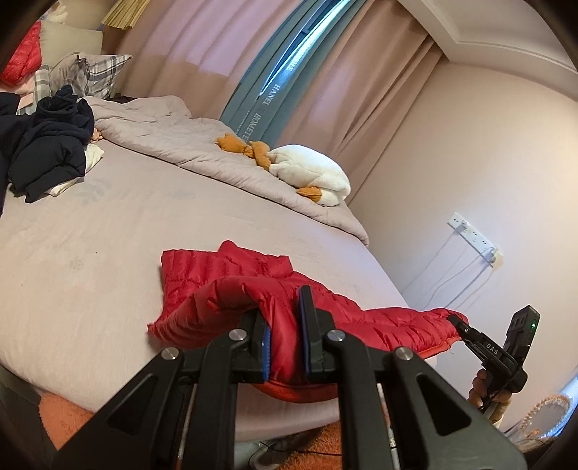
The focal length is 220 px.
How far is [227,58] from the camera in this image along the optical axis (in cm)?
109.4

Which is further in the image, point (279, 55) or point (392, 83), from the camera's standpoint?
point (392, 83)

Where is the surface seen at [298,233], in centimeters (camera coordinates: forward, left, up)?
(86.3, -3.8, 1.2)

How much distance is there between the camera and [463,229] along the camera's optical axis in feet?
3.275

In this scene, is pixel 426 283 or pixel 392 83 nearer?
pixel 426 283

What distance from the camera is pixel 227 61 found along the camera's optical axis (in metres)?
1.108

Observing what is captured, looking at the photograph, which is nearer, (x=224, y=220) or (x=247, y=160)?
(x=224, y=220)

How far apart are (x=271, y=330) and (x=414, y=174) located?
1714 millimetres

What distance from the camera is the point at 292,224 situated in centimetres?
90.3

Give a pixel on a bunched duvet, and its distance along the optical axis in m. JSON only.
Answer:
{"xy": [202, 156], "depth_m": 0.818}

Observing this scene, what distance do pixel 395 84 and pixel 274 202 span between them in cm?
152.1

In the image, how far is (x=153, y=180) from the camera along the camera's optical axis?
1.980ft

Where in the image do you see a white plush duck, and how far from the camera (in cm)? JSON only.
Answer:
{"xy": [311, 174], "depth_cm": 107.3}

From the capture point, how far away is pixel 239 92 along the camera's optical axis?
1.244 m

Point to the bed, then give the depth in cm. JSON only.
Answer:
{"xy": [126, 224], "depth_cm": 40.8}

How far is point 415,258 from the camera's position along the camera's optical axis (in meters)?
1.242

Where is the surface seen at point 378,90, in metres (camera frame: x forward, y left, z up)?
(1.404, -0.724, 1.181)

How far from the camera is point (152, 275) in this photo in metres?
0.359

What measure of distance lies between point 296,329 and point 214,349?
0.122 feet

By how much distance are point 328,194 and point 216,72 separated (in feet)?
3.718
